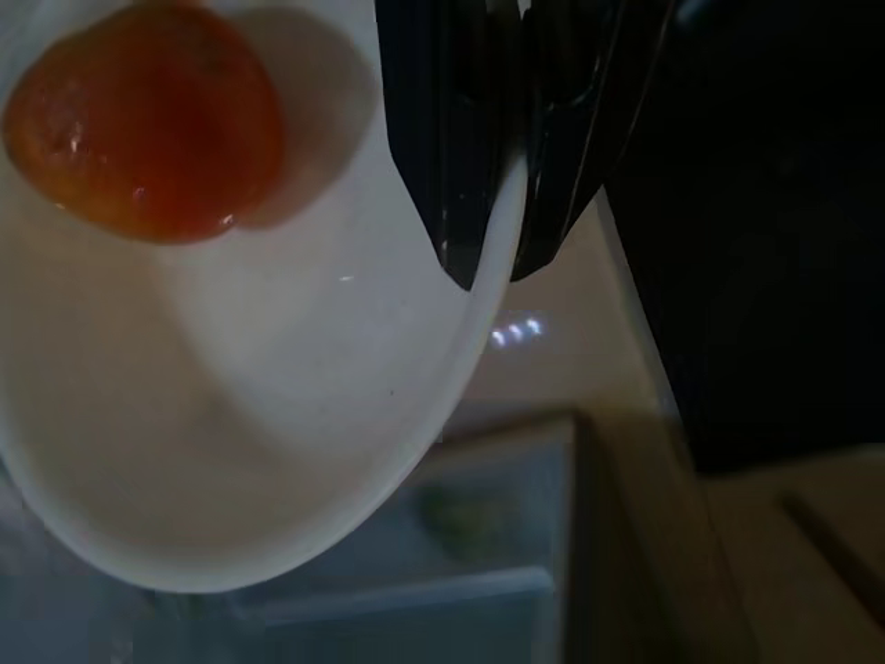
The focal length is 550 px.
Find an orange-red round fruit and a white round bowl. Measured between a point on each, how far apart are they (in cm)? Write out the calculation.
Orange-red round fruit: pixel (145, 119), depth ≈ 11.4 cm
White round bowl: pixel (249, 444), depth ≈ 13.1 cm
Gap in the image plane ≈ 7.3 cm
Depth gap = 13.1 − 11.4 = 1.7 cm
Distance = √(gap in the image plane² + depth gap²) = √(7.3² + 1.7²) = 7.5 cm
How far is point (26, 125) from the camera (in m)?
0.111
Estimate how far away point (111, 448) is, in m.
0.129
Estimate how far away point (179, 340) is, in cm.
14.9
